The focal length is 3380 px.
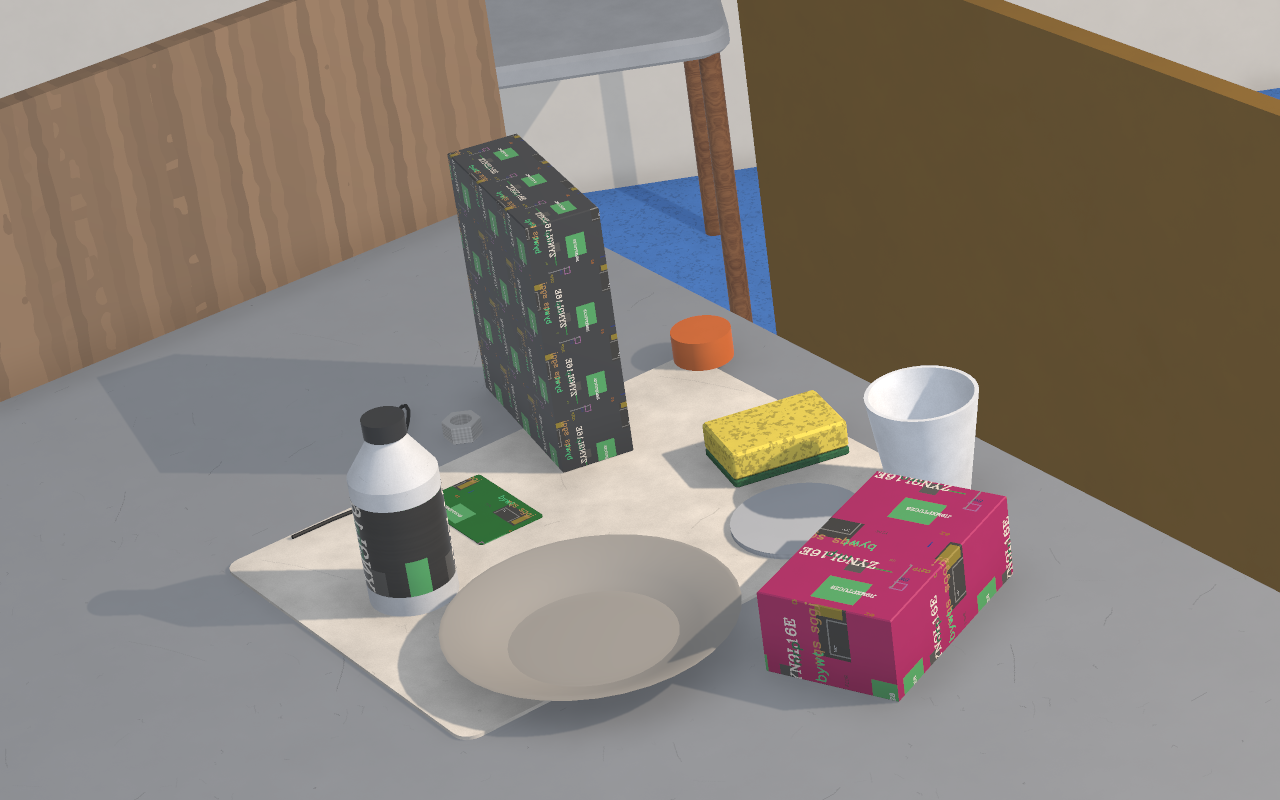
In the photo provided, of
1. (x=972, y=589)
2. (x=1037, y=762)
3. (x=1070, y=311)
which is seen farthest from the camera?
(x=1070, y=311)

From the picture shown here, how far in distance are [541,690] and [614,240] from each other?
2658mm

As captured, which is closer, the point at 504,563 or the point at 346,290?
the point at 504,563

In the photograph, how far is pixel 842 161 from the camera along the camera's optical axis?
294.3cm

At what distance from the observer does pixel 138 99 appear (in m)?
2.64

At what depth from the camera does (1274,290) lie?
2.52m

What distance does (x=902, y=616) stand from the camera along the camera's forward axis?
2.12 meters

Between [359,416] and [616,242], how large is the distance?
2251 mm

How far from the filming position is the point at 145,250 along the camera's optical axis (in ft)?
8.82

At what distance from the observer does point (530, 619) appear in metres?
2.27

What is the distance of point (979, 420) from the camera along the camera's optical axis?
9.575 ft

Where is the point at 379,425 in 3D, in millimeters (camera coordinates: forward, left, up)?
(2248, 173, -17)

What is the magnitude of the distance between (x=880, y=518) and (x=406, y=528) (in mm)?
317

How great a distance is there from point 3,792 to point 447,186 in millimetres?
833

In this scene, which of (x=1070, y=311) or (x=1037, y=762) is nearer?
(x=1037, y=762)

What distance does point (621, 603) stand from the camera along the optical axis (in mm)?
2269

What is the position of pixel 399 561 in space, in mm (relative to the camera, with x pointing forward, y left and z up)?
(2275, 162, -109)
